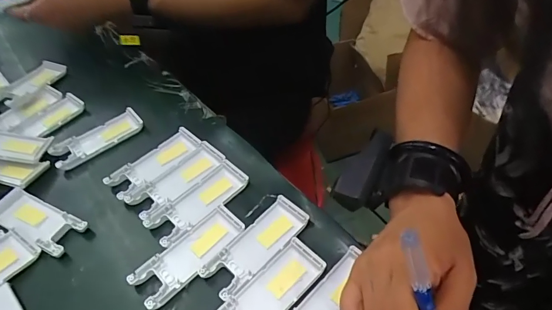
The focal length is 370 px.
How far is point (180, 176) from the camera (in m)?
0.39
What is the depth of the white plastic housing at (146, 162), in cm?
41.7
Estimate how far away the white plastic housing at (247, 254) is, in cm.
33.8
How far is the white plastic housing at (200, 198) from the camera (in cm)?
37.5
